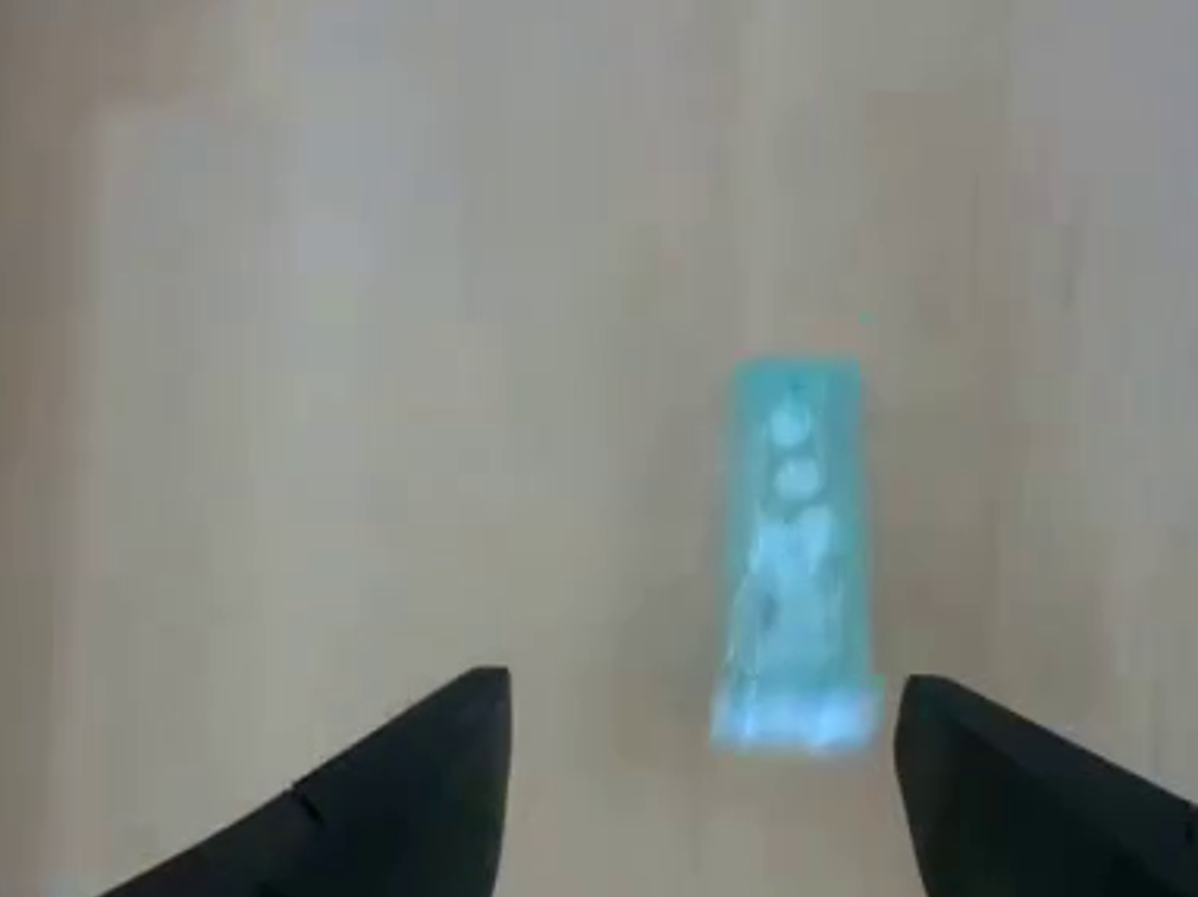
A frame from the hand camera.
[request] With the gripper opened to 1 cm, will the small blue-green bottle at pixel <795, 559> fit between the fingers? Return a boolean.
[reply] False
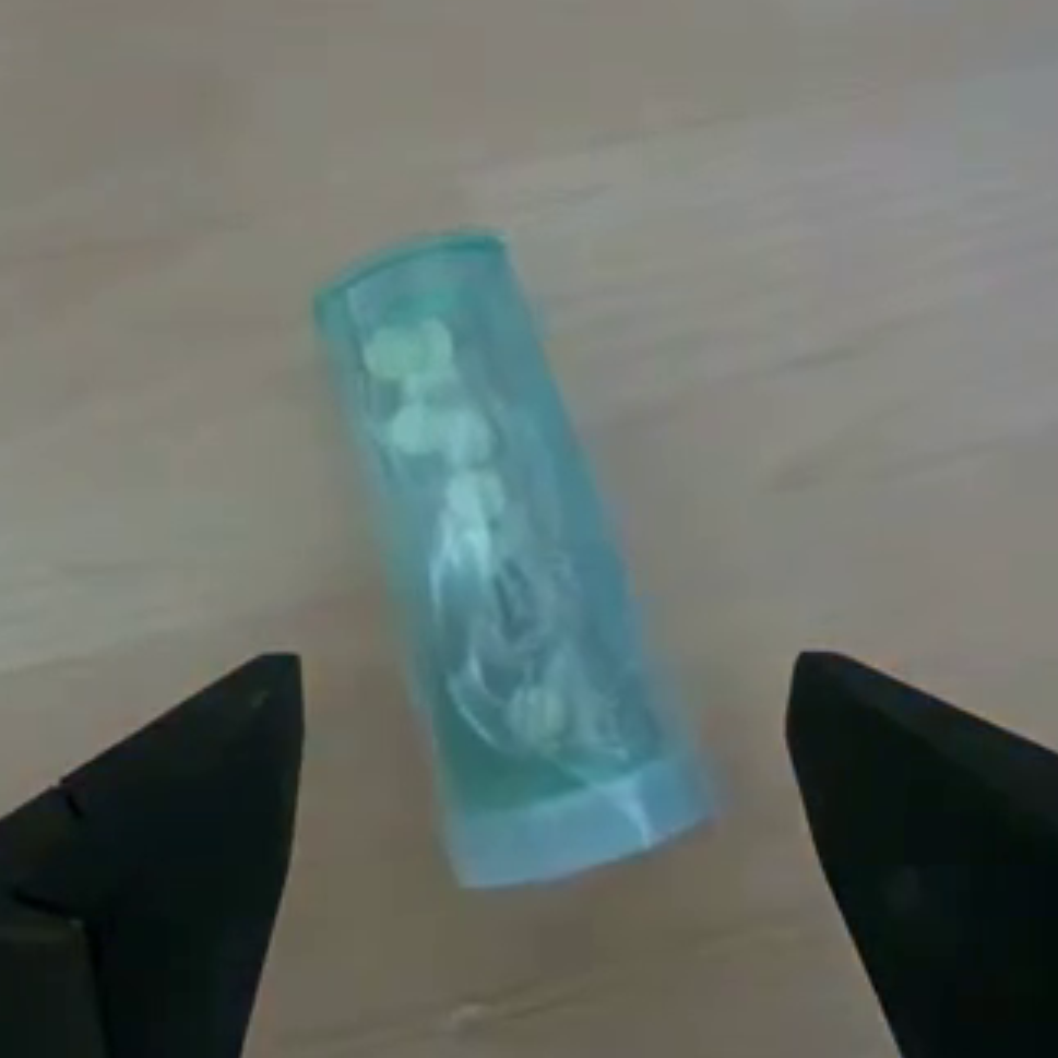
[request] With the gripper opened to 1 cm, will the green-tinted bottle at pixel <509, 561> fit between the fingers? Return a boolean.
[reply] False
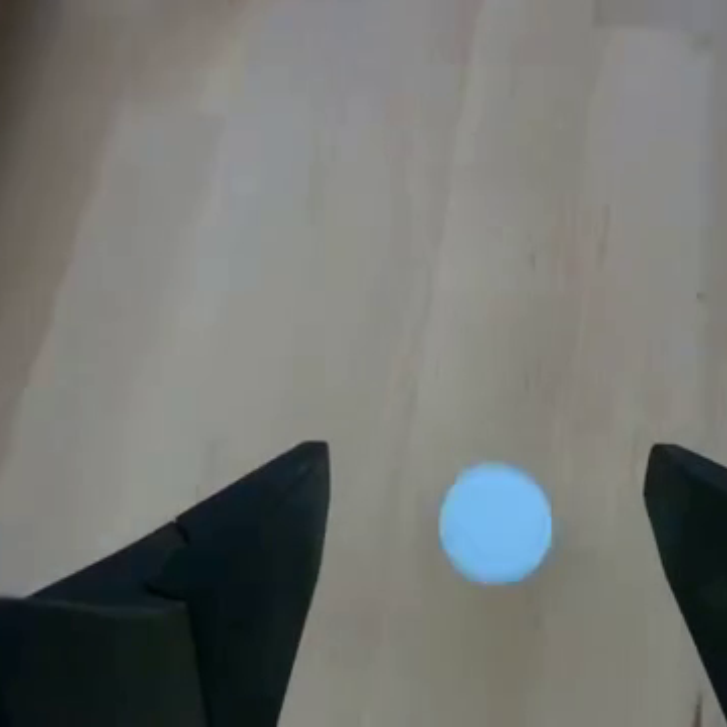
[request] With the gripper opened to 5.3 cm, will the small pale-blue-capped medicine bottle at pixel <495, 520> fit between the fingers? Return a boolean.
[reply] True
